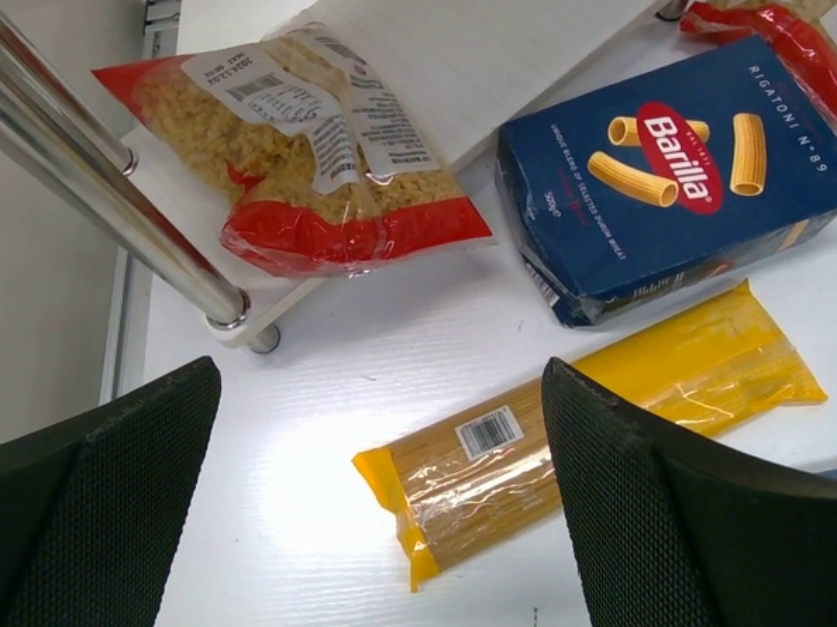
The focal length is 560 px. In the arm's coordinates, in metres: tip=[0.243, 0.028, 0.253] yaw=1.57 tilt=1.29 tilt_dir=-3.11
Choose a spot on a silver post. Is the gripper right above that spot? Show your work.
Silver post: at (6, 92)
Going straight down, the gripper lands at: (427, 464)
Offset right in the picture ≈ -0.117 m
Offset up in the picture ≈ 0.085 m
Picture right, in the arm's axes = (cos(yaw), sin(yaw)) = (cos(1.57), sin(1.57)) = (0.001, 1.000)
Picture up, in the arm's axes = (-sin(yaw), cos(yaw)) = (-1.000, 0.001)
Move = offset right · picture right + offset up · picture up = -0.117 · (0.001, 1.000) + 0.085 · (-1.000, 0.001) = (-0.085, -0.117) m
New position = tip + move = (0.243, 0.028) + (-0.085, -0.117) = (0.158, -0.089) m
Distance to move = √((-0.085)² + (-0.117)²) = 0.145 m
Lined up (within 0.02 m)? 0.145 ≥ 0.02, so no
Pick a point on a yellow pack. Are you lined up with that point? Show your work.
Yellow pack: at (465, 481)
Going straight down, the gripper lands at: (427, 464)
Offset right in the picture ≈ 0.024 m
Offset up in the picture ≈ -0.010 m
Picture right, in the arm's axes = (cos(yaw), sin(yaw)) = (cos(1.57), sin(1.57)) = (0.001, 1.000)
Picture up, in the arm's axes = (-sin(yaw), cos(yaw)) = (-1.000, 0.001)
Move = offset right · picture right + offset up · picture up = 0.024 · (0.001, 1.000) + (-0.010) · (-1.000, 0.001) = (0.010, 0.024) m
New position = tip + move = (0.243, 0.028) + (0.010, 0.024) = (0.253, 0.052) m
Distance to move = √(0.010² + 0.024²) = 0.026 m
Lined up (within 0.02 m)? 0.026 ≥ 0.02, so no
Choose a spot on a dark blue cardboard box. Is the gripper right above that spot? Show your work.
Dark blue cardboard box: at (685, 171)
Going straight down, the gripper lands at: (427, 464)
Offset right in the picture ≈ 0.172 m
Offset up in the picture ≈ 0.176 m
Picture right, in the arm's axes = (cos(yaw), sin(yaw)) = (cos(1.57), sin(1.57)) = (0.001, 1.000)
Picture up, in the arm's axes = (-sin(yaw), cos(yaw)) = (-1.000, 0.001)
Move = offset right · picture right + offset up · picture up = 0.172 · (0.001, 1.000) + 0.176 · (-1.000, 0.001) = (-0.176, 0.172) m
New position = tip + move = (0.243, 0.028) + (-0.176, 0.172) = (0.067, 0.200) m
Distance to move = √((-0.176)² + 0.172²) = 0.246 m
Lined up (within 0.02 m)? 0.246 ≥ 0.02, so no
